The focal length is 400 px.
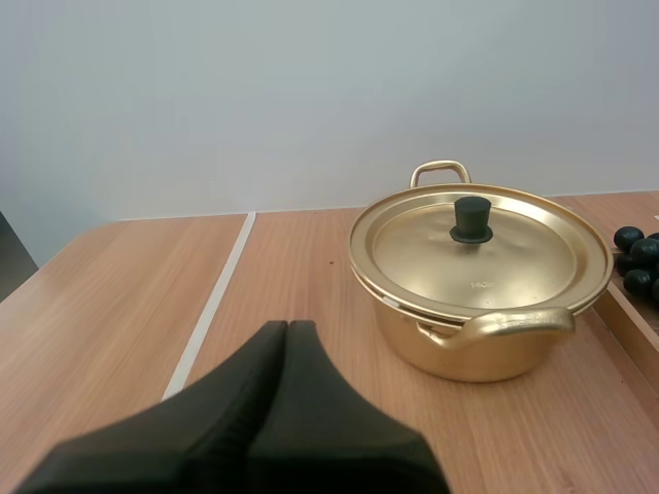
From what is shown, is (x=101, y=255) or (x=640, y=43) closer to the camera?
(x=640, y=43)

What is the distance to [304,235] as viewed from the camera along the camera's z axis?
450mm

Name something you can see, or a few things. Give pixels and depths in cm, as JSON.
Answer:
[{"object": "black knob", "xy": [473, 218], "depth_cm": 25.8}]

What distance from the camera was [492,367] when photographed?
24.5 centimetres

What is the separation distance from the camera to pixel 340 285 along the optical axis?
0.368 metres

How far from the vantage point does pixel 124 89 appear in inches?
17.08

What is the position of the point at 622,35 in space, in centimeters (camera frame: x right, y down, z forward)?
(27.3, -20.1, 37.9)

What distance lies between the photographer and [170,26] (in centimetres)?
39.7

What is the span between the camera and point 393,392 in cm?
26.4

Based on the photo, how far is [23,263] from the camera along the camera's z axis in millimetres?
567

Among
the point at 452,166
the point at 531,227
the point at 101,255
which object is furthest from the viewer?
the point at 101,255

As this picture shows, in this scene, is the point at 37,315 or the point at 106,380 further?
the point at 37,315

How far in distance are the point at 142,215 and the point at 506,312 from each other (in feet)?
1.569

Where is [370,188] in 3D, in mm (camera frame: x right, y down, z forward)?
(40, -69, 483)

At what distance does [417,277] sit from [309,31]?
0.927 ft

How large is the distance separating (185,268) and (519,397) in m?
0.327

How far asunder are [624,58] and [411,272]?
0.338 m

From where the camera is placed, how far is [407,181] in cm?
47.5
